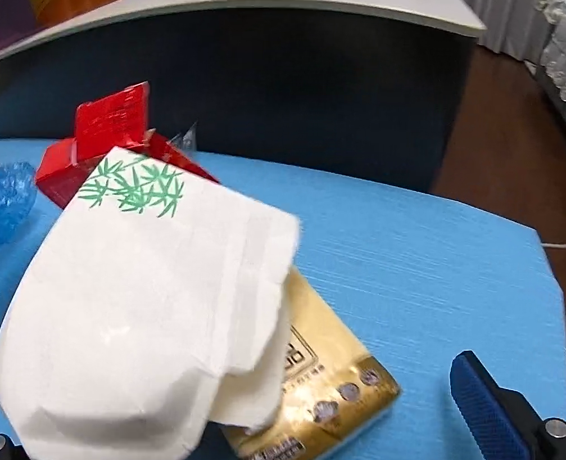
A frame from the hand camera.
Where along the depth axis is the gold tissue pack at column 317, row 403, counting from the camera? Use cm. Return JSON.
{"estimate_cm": 8.9}
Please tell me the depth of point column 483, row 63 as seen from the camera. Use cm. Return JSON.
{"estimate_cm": 132.1}
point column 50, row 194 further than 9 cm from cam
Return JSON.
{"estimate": true}
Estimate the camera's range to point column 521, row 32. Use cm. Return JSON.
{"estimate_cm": 132.3}
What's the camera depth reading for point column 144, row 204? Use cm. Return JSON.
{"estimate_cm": 9.8}
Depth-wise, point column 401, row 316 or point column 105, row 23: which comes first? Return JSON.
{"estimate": "point column 401, row 316"}
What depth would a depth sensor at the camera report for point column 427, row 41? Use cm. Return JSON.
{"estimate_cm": 12.9}
